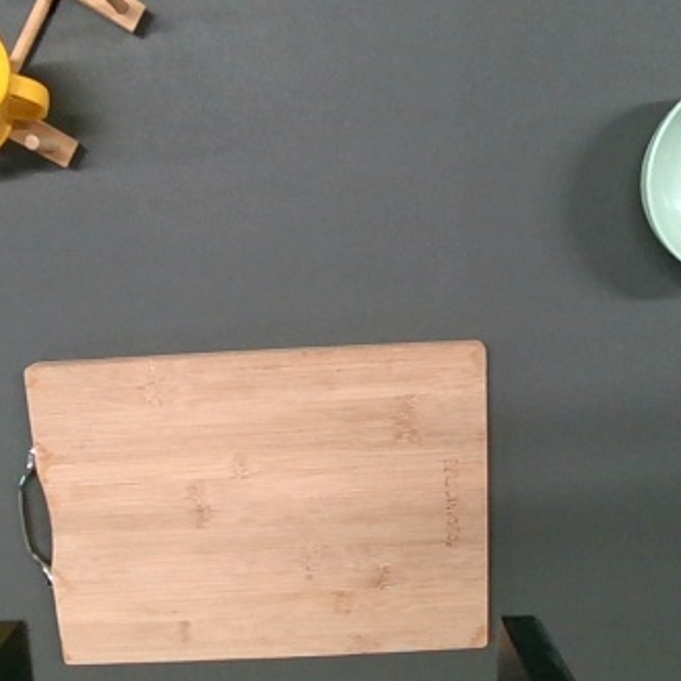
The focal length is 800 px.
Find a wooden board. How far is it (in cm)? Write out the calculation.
Position in the image: (254, 504)
Endpoints: (49, 516), (486, 493)
Apparent span = √((486 - 49)² + (516 - 493)²) = 438 px
Real span ≈ 32.5 cm
Distance = focal length × real span / apparent span = 800 × 32.5 / 438 = 59.4 cm
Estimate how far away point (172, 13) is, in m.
0.537
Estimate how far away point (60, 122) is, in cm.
55.2
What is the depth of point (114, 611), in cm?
61.4
